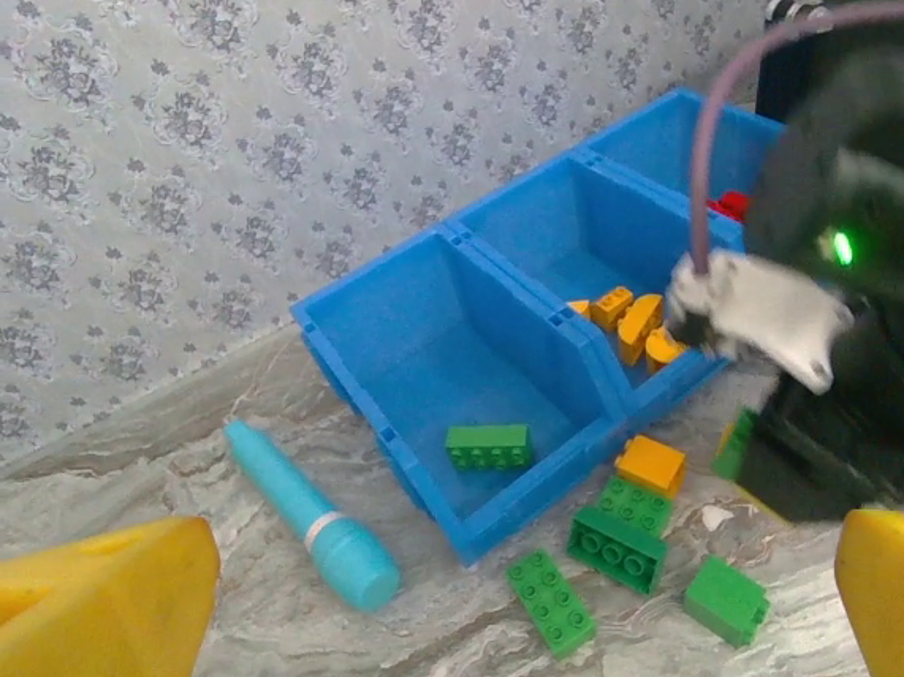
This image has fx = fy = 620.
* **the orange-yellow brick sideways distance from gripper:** right by 9.3cm
